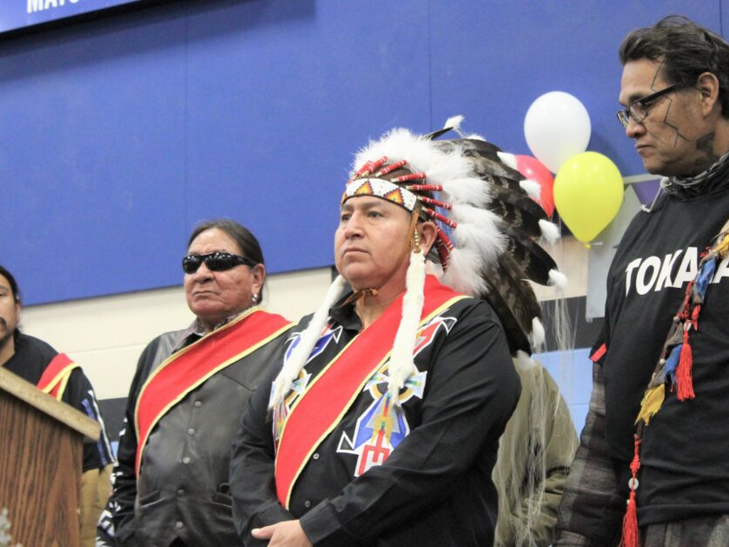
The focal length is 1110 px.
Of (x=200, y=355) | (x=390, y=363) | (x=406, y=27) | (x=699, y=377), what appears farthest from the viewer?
(x=406, y=27)

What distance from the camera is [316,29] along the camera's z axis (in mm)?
5117

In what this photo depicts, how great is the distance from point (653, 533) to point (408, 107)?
10.7 ft

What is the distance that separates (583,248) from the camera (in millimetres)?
4259

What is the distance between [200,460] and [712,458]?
52.9 inches

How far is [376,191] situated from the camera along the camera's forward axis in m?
2.43

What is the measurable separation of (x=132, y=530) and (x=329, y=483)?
83 cm

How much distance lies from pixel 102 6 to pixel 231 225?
2.96m

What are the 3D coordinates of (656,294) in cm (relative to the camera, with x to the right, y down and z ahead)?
(50, 4, 191)

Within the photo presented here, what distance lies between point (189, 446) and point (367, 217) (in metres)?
0.74

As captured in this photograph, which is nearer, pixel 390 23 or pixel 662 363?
pixel 662 363

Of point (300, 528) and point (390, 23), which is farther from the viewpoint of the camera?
point (390, 23)

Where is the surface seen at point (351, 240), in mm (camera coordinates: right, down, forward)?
(-28, -70, 2377)

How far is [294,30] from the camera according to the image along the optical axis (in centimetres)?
518

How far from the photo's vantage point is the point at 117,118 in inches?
219

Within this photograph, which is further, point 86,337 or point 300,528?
point 86,337

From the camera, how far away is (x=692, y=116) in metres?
1.95

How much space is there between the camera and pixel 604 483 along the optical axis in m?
2.01

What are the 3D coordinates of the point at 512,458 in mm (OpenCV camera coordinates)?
(352, 442, 2657)

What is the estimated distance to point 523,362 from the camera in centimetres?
258

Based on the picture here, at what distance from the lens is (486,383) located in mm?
2086

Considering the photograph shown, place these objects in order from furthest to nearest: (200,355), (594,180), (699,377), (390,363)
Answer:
(594,180) → (200,355) → (390,363) → (699,377)

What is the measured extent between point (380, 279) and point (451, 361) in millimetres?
314
